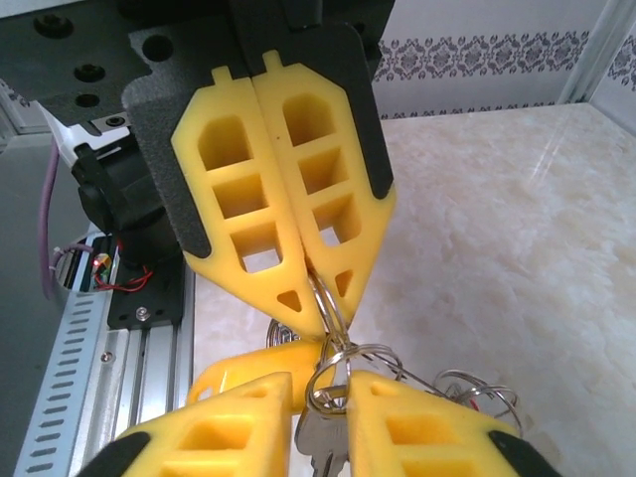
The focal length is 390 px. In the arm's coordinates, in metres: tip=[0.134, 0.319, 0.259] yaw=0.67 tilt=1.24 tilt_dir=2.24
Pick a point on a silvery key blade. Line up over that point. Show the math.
Silvery key blade: at (316, 450)
Spot straight below the gripper: (320, 390)
Gap right in the image ≈ -0.001 m
Gap up in the image ≈ -0.007 m
Image right, in the arm's axes = (cos(yaw), sin(yaw)) = (cos(0.67), sin(0.67)) = (0.784, 0.621)
Image up, in the arm's axes = (-sin(yaw), cos(yaw)) = (-0.621, 0.784)
Move = gap right × image right + gap up × image up = -0.001 × (0.784, 0.621) + (-0.007) × (-0.621, 0.784) = (0.004, -0.006) m
Target = tip + move = (0.134, 0.319) + (0.004, -0.006) = (0.138, 0.313) m
Distance to move = √(0.004² + (-0.006)²) = 0.007 m
Lined up to begin with (within 0.02 m)? 0.007 < 0.02, so yes
